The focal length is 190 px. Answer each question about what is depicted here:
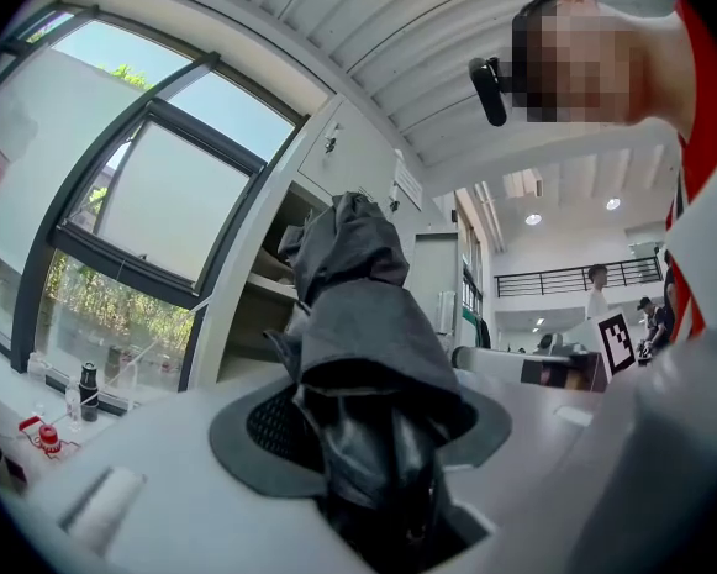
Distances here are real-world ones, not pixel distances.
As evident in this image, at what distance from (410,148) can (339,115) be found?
5.108ft

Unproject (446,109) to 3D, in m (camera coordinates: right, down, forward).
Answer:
(0.770, -1.577, 1.143)

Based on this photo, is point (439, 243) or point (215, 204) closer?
point (439, 243)

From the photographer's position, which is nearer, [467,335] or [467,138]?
[467,335]

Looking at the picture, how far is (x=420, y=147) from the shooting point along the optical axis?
1.593 m

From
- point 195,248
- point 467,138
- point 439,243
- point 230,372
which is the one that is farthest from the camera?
point 467,138

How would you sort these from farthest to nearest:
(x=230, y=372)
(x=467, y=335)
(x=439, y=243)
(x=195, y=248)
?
(x=467, y=335)
(x=195, y=248)
(x=439, y=243)
(x=230, y=372)

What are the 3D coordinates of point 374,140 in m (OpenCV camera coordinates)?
(0.056, -0.547, 0.575)

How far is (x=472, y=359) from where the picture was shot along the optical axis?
0.480 feet

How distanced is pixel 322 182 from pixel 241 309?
0.527 m

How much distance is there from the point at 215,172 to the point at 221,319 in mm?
1122

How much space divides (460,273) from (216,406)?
530 millimetres

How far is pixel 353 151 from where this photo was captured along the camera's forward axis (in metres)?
0.497

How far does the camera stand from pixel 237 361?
0.433m

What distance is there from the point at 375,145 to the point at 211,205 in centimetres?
93.2

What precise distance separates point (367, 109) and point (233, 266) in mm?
1705

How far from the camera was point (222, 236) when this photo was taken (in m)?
0.835

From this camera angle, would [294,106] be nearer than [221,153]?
No

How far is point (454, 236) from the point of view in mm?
400

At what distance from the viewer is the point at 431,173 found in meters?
1.756

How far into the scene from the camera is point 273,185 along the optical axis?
13.09 inches

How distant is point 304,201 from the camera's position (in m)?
0.424

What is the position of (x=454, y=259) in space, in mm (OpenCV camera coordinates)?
(215, -59, 383)
